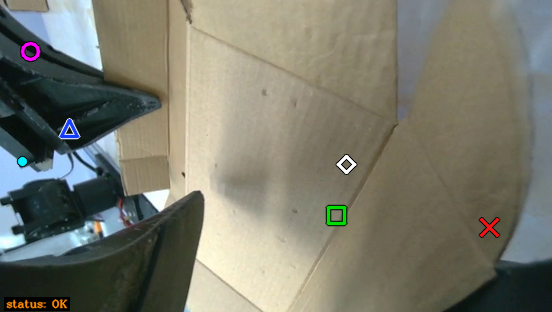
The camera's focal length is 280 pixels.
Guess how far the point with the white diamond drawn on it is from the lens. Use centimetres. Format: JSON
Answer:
{"value_cm": 13.7}
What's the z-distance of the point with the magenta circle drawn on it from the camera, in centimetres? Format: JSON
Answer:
{"value_cm": 18.9}
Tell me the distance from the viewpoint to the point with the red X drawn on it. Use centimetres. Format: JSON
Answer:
{"value_cm": 10.1}
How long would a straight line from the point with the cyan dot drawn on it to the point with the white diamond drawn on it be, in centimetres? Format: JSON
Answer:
{"value_cm": 22.3}
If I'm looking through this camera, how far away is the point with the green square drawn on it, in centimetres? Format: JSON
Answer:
{"value_cm": 15.3}
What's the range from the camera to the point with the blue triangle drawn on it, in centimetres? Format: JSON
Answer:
{"value_cm": 21.6}
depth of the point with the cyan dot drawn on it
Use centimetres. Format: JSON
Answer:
{"value_cm": 19.8}
